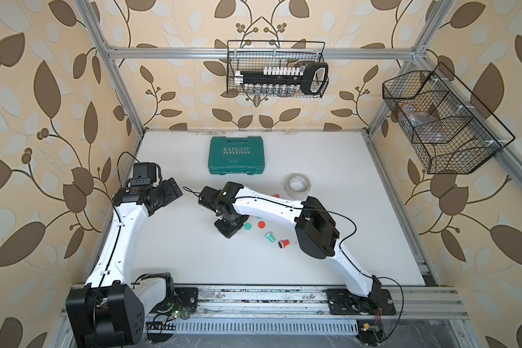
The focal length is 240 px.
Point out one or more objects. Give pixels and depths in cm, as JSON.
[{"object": "black white tool in basket", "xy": [310, 77], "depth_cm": 85.3}, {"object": "plastic bag in basket", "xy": [428, 129], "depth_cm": 71.5}, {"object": "green plastic tool case", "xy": [246, 155], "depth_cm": 107.4}]
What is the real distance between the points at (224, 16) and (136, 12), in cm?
30.5
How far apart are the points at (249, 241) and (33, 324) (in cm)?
63.5
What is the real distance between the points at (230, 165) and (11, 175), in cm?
67.9
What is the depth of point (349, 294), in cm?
66.8
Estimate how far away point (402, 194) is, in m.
1.044
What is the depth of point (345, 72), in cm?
100.1
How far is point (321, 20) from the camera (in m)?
0.858
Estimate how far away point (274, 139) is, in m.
1.190
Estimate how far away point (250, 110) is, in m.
1.170
